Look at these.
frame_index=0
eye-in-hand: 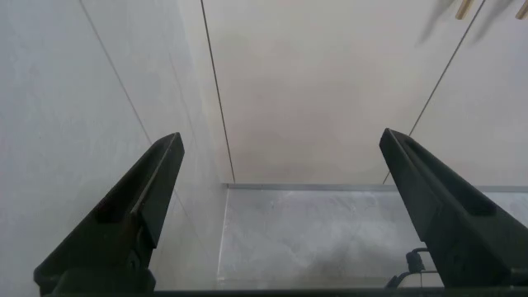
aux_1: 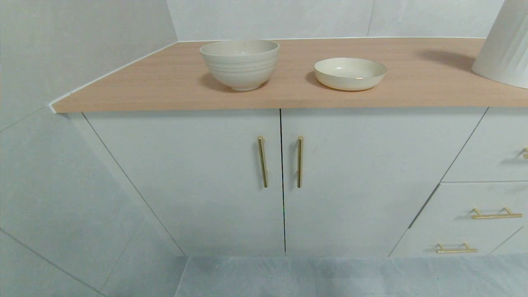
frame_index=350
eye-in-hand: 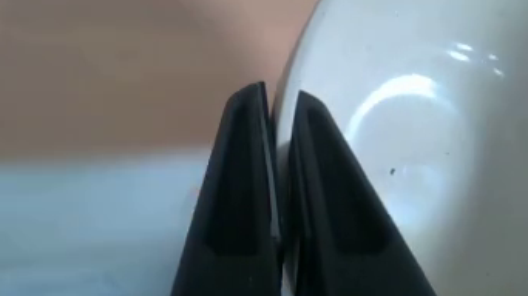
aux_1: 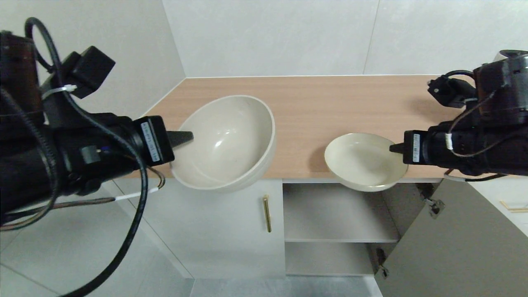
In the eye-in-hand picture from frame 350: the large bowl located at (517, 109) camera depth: 164 millimetres.
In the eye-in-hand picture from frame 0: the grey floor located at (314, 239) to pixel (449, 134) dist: 414 millimetres.
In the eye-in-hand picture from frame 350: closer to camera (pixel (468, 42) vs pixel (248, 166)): Pixel (248, 166).
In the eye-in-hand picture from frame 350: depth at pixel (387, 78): 158 millimetres.
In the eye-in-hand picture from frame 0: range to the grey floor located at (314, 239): 726 millimetres.
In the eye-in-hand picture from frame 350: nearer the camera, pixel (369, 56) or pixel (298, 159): Pixel (298, 159).
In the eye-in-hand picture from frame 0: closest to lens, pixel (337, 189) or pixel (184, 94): Pixel (184, 94).
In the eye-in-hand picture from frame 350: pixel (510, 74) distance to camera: 162 millimetres.
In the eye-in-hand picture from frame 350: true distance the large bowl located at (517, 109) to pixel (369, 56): 55 millimetres.
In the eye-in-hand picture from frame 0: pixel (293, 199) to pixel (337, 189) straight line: 140 millimetres.
